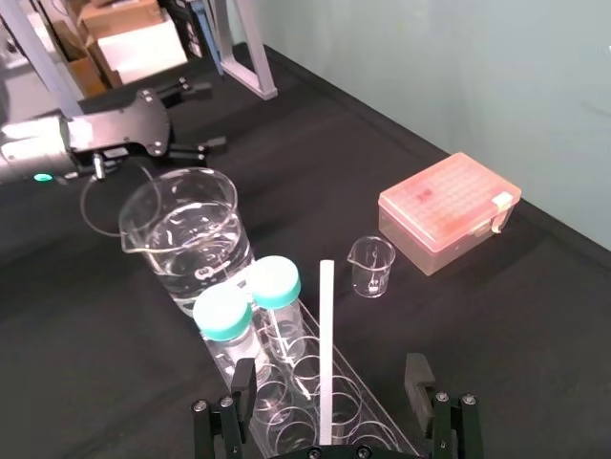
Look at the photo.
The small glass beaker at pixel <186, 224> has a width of 11.0cm.
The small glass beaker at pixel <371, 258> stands 4.9cm high.
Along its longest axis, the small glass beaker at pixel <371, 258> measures 5.8cm.
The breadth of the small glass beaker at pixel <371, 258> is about 3.9cm.
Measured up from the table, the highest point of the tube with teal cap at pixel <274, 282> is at 12.3cm.
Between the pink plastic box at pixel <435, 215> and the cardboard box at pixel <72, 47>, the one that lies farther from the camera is the cardboard box.
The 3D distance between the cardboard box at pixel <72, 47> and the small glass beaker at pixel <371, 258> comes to 211.4cm.
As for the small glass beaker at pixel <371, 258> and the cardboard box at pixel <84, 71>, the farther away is the cardboard box.
